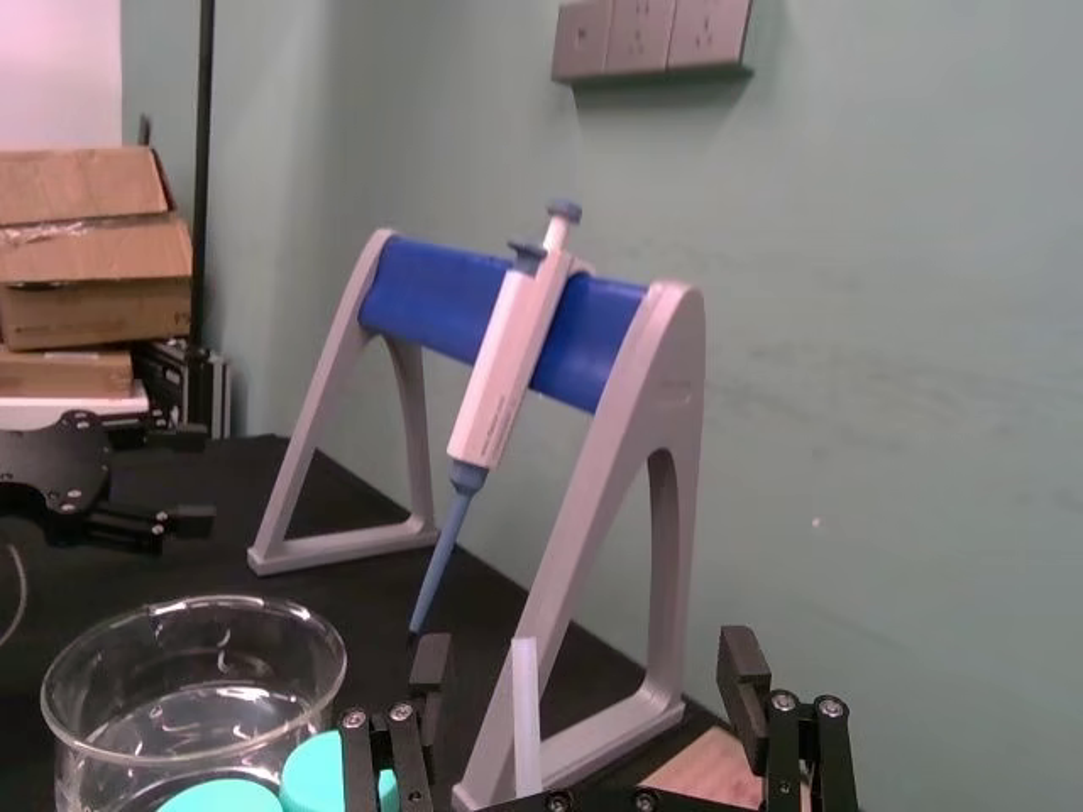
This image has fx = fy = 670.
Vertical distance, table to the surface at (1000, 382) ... 226 millimetres
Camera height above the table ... 282 millimetres
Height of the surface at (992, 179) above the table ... 386 millimetres
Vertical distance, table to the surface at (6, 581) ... 0 millimetres
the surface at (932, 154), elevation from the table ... 404 millimetres
